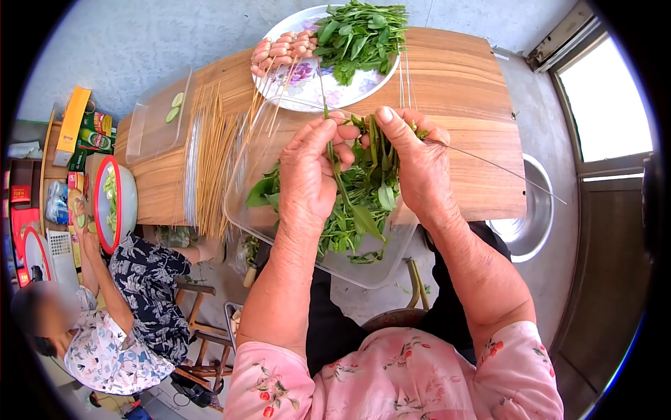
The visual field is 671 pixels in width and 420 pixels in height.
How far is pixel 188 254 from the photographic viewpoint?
2.074 feet

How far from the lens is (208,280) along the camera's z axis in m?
0.86

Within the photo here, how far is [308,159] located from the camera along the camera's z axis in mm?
213

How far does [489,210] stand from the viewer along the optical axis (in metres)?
0.37

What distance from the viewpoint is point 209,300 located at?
0.86 metres

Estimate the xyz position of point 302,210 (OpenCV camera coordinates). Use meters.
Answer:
(-0.030, 0.002, 0.223)

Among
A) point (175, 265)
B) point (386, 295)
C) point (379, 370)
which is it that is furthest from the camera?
point (386, 295)

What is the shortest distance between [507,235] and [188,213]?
106.9 cm

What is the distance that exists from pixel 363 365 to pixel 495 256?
0.25 meters

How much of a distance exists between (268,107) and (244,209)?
0.775 ft

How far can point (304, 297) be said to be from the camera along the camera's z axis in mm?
252

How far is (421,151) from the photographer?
6.84 inches

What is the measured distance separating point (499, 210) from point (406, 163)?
13.98 inches

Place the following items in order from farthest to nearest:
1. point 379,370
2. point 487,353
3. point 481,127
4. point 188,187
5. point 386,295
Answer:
point 386,295, point 188,187, point 481,127, point 379,370, point 487,353

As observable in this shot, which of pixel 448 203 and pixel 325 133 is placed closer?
pixel 448 203

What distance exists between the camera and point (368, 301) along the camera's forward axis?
730mm

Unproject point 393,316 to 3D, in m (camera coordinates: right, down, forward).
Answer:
(0.144, 0.247, 0.434)

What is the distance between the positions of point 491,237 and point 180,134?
0.78m

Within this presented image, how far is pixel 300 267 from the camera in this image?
0.24 m

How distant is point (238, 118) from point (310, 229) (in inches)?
15.15

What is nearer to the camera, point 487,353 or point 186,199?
point 487,353

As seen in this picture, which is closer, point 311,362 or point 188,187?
point 311,362

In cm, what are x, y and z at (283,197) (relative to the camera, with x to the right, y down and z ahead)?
(-5.0, -1.2, 22.3)
